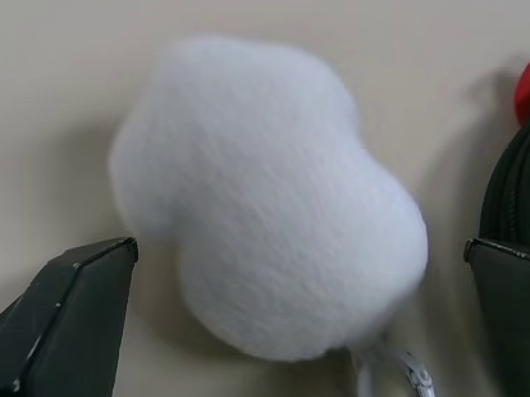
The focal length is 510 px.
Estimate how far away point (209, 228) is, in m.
0.089
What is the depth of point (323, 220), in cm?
8.4
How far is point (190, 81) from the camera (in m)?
0.090
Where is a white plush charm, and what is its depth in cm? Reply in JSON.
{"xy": [241, 164], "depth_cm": 8.6}
